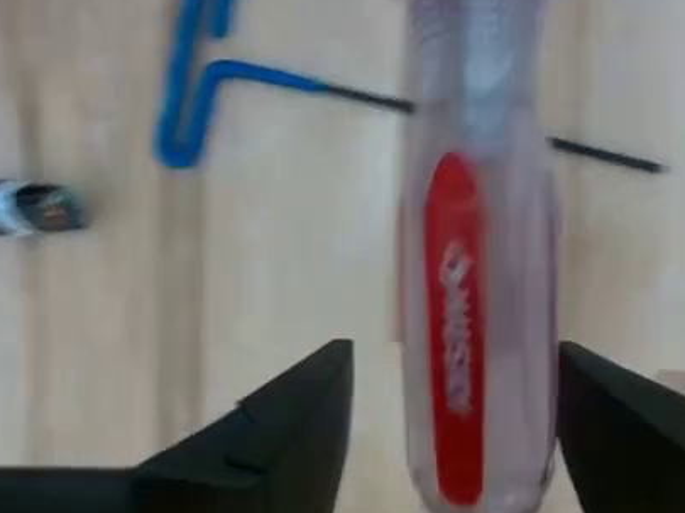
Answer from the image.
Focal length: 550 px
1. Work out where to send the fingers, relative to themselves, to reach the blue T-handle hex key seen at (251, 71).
You'd move 2.5 inches left, 2.2 inches up and 4.2 inches forward.
